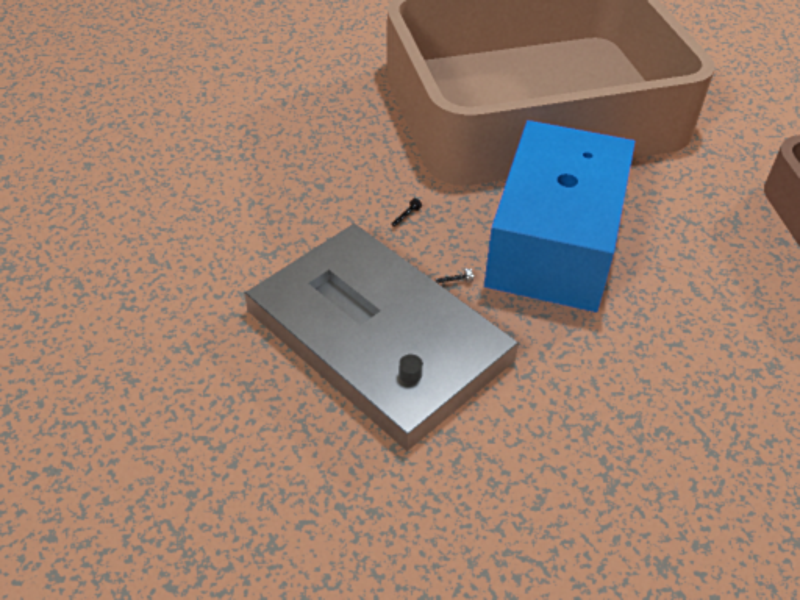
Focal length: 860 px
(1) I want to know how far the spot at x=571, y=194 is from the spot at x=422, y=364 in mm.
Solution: About 120mm.
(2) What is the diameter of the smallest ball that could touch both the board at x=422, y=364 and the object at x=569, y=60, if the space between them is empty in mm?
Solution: About 70mm.
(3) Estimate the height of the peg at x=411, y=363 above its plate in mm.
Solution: About 8mm.
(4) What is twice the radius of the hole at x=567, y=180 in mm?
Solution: About 11mm.
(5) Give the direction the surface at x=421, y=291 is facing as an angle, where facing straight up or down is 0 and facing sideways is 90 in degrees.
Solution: About 0°.
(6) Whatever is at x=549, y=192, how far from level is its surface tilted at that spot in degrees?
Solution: About 0°.
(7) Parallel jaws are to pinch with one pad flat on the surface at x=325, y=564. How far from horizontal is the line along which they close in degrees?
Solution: About 90°.
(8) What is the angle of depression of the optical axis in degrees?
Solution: About 48°.
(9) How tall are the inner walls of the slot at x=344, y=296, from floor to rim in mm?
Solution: About 7mm.
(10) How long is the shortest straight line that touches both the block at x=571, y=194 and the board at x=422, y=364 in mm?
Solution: About 25mm.
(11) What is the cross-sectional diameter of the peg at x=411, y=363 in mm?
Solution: About 11mm.
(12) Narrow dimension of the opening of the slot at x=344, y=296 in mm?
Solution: About 14mm.
